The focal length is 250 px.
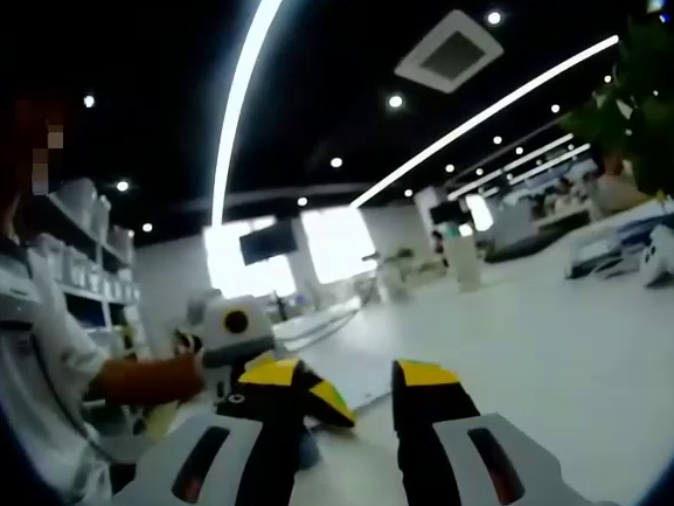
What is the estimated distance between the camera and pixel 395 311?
621 millimetres

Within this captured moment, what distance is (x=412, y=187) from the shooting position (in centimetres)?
562.1

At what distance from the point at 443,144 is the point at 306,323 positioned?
4375 mm

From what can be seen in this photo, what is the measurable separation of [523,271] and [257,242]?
2.354m

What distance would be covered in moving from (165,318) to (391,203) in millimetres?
5586

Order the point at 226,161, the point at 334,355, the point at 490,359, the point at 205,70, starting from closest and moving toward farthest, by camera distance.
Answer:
the point at 490,359, the point at 334,355, the point at 205,70, the point at 226,161

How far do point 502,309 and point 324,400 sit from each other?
0.301 meters

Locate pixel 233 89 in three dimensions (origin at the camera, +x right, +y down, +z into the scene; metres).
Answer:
(-0.901, -1.389, 1.648)

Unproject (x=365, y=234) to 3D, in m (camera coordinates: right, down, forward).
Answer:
(0.664, -0.444, 5.845)

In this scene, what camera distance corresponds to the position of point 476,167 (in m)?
4.612

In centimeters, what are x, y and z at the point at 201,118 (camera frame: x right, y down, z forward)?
(-150.4, -146.6, 214.2)

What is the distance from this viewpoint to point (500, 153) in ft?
13.680

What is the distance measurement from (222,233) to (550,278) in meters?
4.950

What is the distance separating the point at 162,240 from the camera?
12.798 feet

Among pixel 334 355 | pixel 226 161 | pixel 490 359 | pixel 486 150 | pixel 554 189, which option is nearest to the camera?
pixel 490 359

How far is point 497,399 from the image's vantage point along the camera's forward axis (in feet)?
0.428

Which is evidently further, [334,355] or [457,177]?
[457,177]

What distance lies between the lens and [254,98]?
2179mm

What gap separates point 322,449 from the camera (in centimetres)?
14.5

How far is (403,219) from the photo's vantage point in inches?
233.22

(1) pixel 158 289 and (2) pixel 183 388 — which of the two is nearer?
(2) pixel 183 388

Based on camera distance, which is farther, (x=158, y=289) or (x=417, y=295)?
(x=158, y=289)

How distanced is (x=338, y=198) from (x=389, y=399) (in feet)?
18.318
